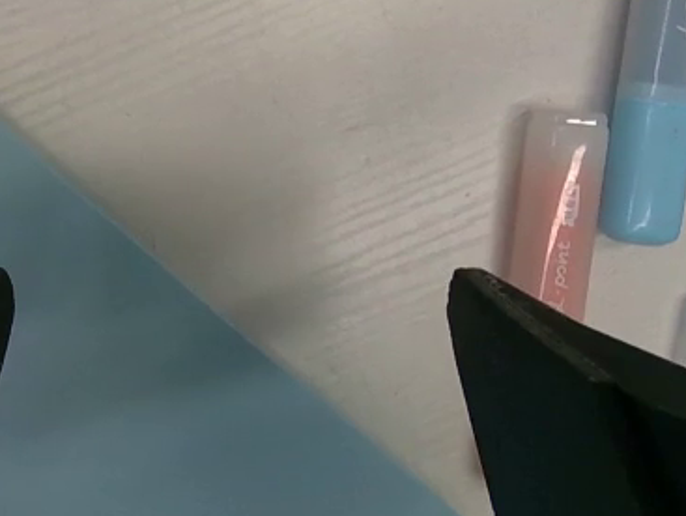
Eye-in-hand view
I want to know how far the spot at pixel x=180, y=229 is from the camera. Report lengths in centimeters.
Estimated at 20.3cm.
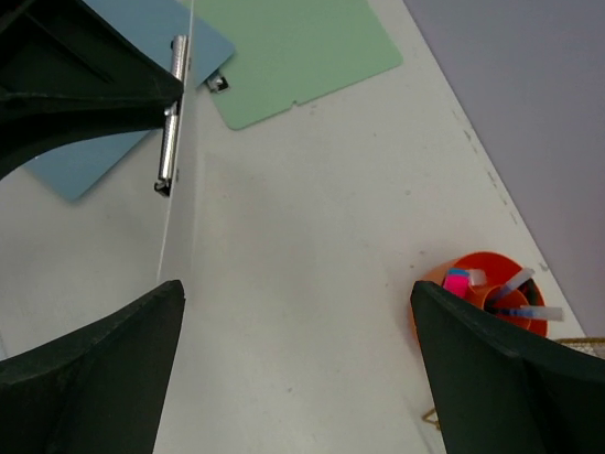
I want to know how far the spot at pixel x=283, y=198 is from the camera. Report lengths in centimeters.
Estimated at 58.3cm.
